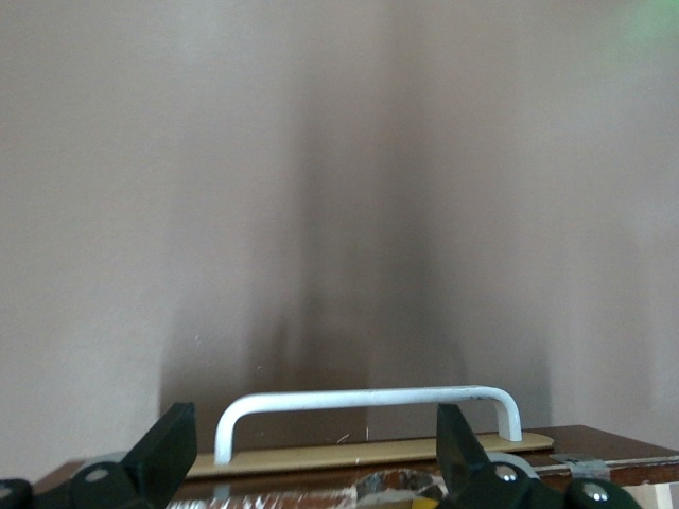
does the surface at (x=521, y=348) sit further than 50 cm away from the lens
A. No
B. Yes
A

Where along the depth axis is the surface at (x=497, y=469), counting from the camera?
A. 22.9 cm
B. 49.6 cm
C. 107.2 cm
D. 10.6 cm
D

Check: the surface at (x=18, y=228) nearer than 20 cm to camera?
A. Yes
B. No
B

The surface at (x=341, y=364) — depth?
A. 36.5 cm
B. 53.8 cm
A

In three-dimensional space, how far apart are the surface at (x=341, y=364) and the surface at (x=317, y=33)?
A. 16.2 cm
B. 32.2 cm
C. 8.1 cm
D. 4.1 cm
B

Next, the distance between the surface at (x=602, y=475) and the surface at (x=497, y=469).
A. 14.4 cm
B. 8.0 cm
C. 4.5 cm
A

